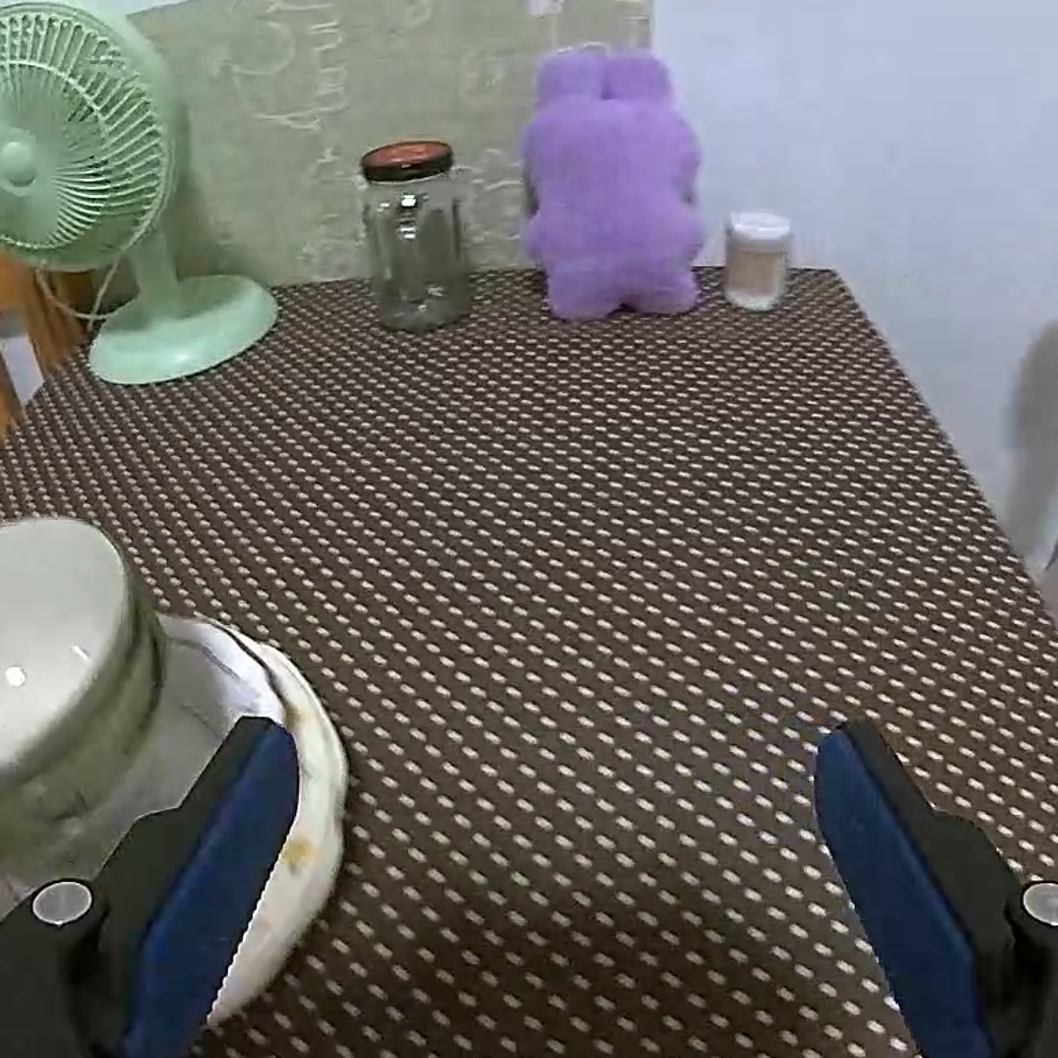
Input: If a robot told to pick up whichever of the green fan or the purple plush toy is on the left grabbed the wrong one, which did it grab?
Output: The purple plush toy
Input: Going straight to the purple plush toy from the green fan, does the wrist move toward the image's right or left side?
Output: Right
